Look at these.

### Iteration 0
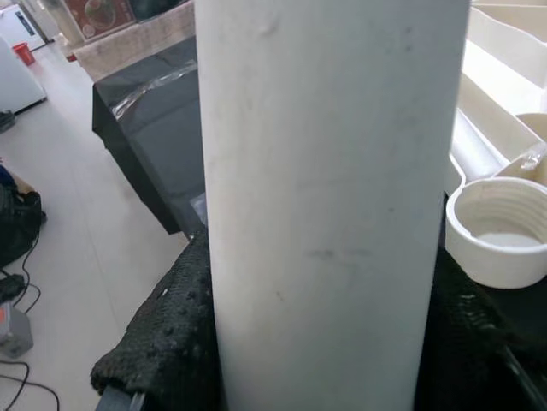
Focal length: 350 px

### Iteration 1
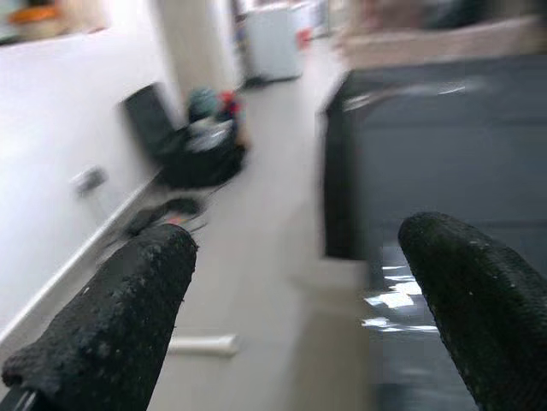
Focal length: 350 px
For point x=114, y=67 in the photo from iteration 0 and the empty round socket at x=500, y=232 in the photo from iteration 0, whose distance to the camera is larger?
Point x=114, y=67 in the photo from iteration 0.
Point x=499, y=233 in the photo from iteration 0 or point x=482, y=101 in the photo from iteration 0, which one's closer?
Point x=499, y=233 in the photo from iteration 0.
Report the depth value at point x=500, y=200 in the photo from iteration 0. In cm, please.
Roughly 21.8 cm.
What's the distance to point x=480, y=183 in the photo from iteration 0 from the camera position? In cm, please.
Roughly 21.5 cm.
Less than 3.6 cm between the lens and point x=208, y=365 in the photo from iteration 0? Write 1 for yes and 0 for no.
0
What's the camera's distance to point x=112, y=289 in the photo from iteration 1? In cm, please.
Roughly 6.6 cm.
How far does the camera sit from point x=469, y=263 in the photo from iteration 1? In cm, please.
Roughly 7.2 cm.
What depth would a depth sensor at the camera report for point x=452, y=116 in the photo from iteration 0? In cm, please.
Roughly 6.0 cm.
